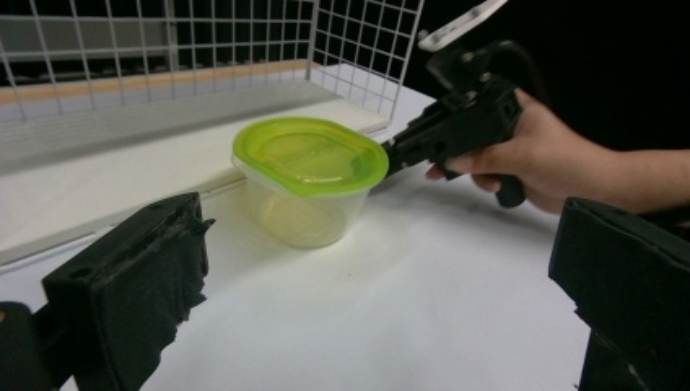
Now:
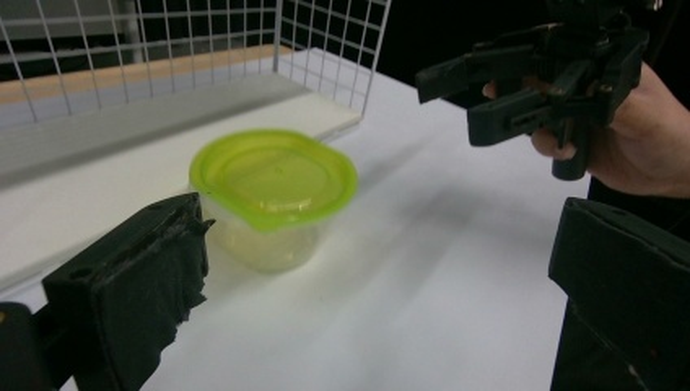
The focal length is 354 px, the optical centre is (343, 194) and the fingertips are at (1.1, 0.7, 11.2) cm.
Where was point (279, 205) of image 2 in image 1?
[314, 179]
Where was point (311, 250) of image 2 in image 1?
[341, 231]
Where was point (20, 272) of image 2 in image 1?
[74, 229]
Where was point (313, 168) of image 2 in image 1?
[345, 151]
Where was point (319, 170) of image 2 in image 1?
[351, 153]
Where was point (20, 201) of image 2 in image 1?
[78, 171]
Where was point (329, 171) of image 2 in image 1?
[360, 154]
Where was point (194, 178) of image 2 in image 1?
[237, 151]
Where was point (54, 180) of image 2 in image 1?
[108, 156]
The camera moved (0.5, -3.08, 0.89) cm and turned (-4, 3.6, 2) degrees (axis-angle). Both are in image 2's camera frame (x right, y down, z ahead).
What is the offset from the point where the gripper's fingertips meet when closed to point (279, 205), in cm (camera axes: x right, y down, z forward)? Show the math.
Same point in image 1: (314, 179)
Lens distortion: small
Without the rotation = (314, 179) rotated by (4, -3.6, -2) degrees = (290, 155)
Disparity in y = 155 - 205 = -50 px
Pixels from centre = 155 - 194 = -39 px
Depth = (focal length · move down - pixels from centre · move ahead) / disparity = (354 · (-3.08) - (-39) · 0.89) / (-50) = (-1090.32 - (-34.71)) / (-50) = -1055.61 / (-50) = 21.1 cm
Right of the camera = (x - centre x) · depth / focal length = (279 - 343) · 21.1 / 354 = -3.8 cm
Down from the camera = (y - centre y) · depth / focal length = (205 - 194) · 21.1 / 354 = 0.7 cm
Offset = (right, down, depth) - fingertips = (-3.8, 0.7, 21.1) - (1.1, 0.7, 11.2) = (-4.9, 0.0, 9.9) cm
Between the fingers? no
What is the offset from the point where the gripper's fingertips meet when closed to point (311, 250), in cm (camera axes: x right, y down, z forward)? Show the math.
Same point in image 1: (341, 231)
Lens distortion: small
Without the rotation = (341, 231) rotated by (4, -3.6, -2) degrees = (320, 207)
Disparity in y = 207 - 250 = -43 px
Pixels from centre = 207 - 194 = 13 px
Depth = (focal length · move down - pixels from centre · move ahead) / disparity = (354 · (-3.08) - 13 · 0.89) / (-43) = (-1090.32 - 11.57) / (-43) = -1101.89 / (-43) = 25.6 cm
Right of the camera = (x - centre x) · depth / focal length = (311 - 343) · 25.6 / 354 = -2.3 cm
Down from the camera = (y - centre y) · depth / focal length = (250 - 194) · 25.6 / 354 = 4.0 cm
Offset = (right, down, depth) - fingertips = (-2.3, 4.0, 25.6) - (1.1, 0.7, 11.2) = (-3.4, 3.3, 14.4) cm
Between the fingers? no
